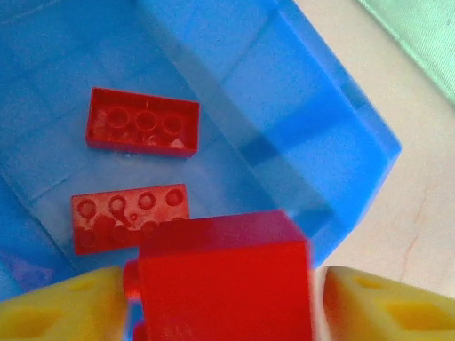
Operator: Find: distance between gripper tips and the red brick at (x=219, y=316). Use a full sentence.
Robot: The distance separating the red brick at (x=219, y=316) from the fingertips is 1.7 centimetres.
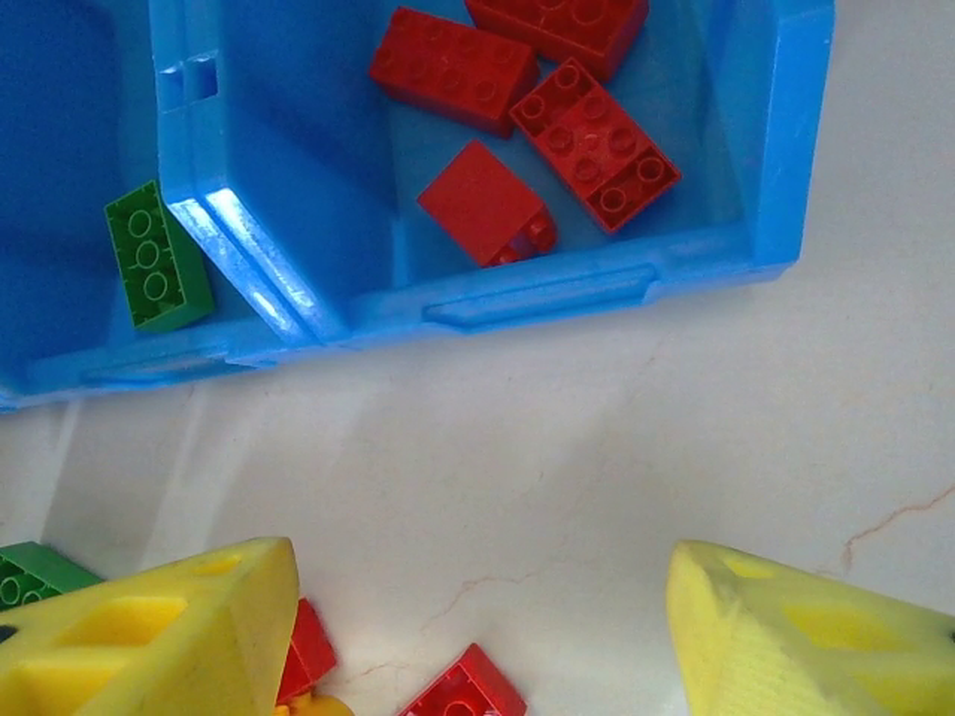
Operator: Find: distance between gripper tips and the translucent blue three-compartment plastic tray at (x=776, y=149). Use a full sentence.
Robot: The distance separating the translucent blue three-compartment plastic tray at (x=776, y=149) from the fingertips is 11.5 centimetres.
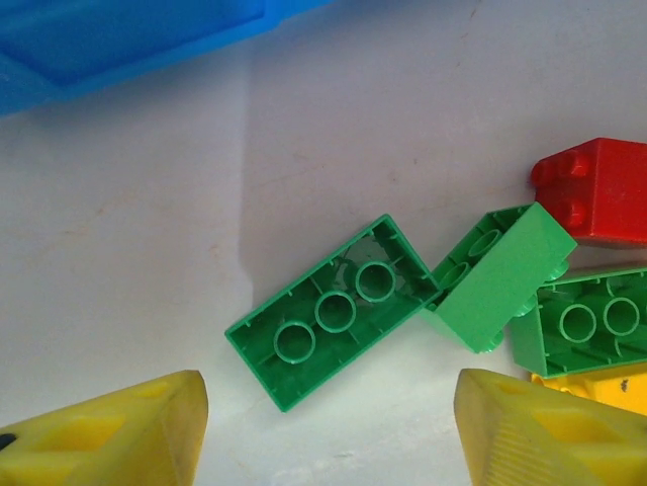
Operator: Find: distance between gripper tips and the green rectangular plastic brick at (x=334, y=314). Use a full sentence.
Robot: The distance separating the green rectangular plastic brick at (x=334, y=314) from the fingertips is 3.9 centimetres.
